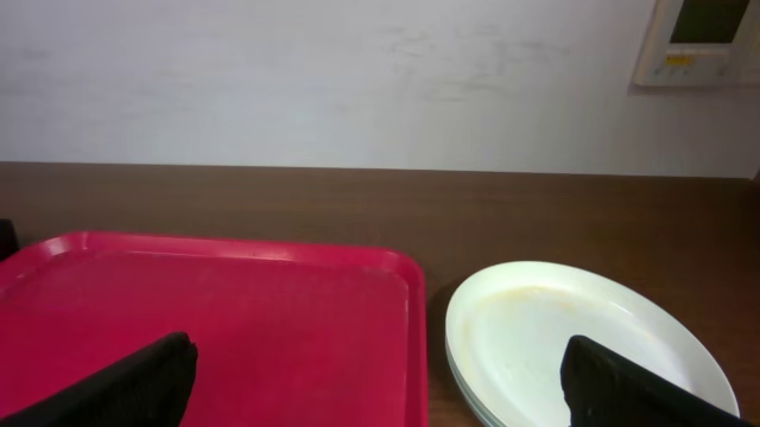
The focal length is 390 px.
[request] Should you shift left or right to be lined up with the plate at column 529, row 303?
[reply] Right.
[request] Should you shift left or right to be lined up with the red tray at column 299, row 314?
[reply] Left.
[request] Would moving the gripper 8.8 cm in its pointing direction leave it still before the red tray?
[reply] Yep.
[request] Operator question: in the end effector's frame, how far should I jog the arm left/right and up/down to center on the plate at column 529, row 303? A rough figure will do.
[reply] Right by 13 cm, then down by 14 cm.
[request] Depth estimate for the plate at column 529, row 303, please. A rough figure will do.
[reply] Roughly 34 cm.
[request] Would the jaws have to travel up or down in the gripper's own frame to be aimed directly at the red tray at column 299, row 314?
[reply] Down.
